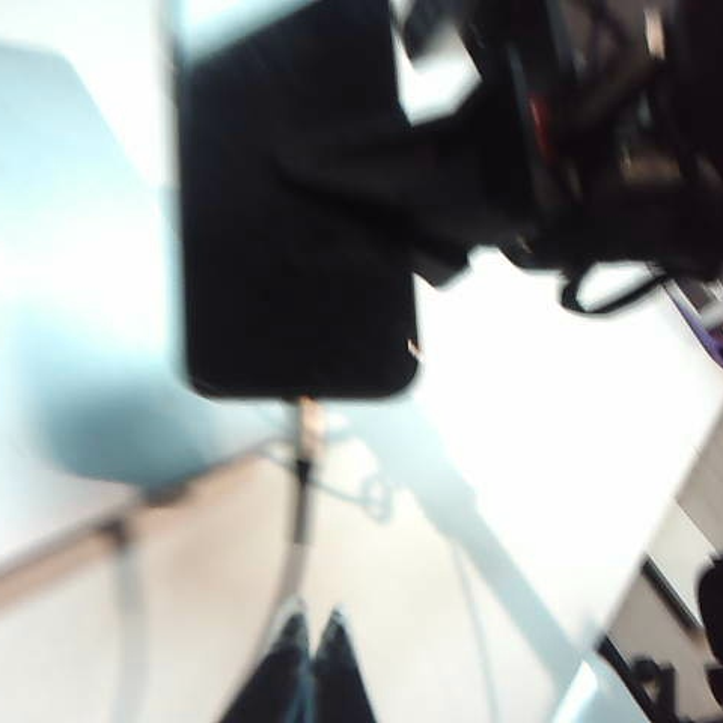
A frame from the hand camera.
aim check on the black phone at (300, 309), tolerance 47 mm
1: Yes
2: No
1
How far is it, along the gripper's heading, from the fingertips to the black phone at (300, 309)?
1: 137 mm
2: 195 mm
1
